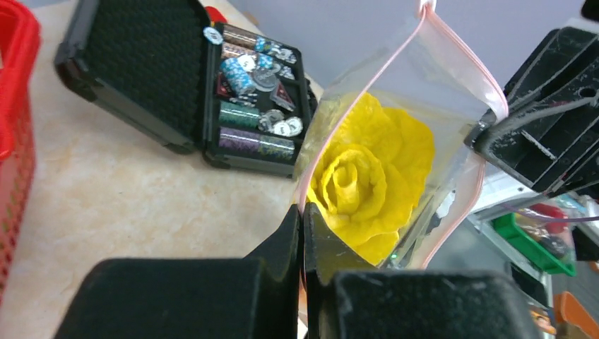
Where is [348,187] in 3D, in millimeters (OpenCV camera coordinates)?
(26, 10, 178)

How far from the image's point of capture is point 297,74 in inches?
27.22

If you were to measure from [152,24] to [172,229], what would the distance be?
1.057 ft

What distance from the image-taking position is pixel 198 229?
0.481 meters

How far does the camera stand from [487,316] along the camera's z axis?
0.030 metres

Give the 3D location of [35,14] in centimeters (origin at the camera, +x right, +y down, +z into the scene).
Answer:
(-45.8, -26.4, 51.6)

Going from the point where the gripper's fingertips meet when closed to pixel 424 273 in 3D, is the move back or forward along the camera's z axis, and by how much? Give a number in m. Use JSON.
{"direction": "back", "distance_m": 0.116}

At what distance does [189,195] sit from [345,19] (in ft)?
1.768

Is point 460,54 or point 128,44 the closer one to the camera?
point 460,54

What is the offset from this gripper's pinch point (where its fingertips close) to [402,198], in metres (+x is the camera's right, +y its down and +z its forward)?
(0.060, -0.002, 0.036)

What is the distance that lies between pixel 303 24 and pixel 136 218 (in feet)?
2.001

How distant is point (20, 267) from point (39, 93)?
261 mm

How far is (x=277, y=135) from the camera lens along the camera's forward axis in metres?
0.569

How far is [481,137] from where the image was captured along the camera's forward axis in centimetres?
17.1

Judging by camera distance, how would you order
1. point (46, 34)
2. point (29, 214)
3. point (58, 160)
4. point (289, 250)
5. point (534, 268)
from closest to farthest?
point (289, 250) → point (29, 214) → point (58, 160) → point (46, 34) → point (534, 268)

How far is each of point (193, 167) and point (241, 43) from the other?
0.290m

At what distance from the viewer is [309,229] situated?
10.6 centimetres

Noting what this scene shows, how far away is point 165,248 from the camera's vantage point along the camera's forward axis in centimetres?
44.6

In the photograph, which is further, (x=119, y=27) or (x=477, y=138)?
(x=119, y=27)

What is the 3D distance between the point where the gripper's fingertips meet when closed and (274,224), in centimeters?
41.2

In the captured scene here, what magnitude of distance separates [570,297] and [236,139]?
8.524ft

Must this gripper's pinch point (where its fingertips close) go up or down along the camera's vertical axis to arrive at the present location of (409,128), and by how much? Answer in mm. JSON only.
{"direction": "up", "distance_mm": 45}

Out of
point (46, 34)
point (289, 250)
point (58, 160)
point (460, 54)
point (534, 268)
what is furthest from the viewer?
point (534, 268)

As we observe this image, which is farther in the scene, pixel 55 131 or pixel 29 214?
pixel 55 131

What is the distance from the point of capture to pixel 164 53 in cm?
48.7

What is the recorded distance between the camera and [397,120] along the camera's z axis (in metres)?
0.193

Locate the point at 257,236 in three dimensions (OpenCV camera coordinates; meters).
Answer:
(-0.081, 0.116, 0.524)
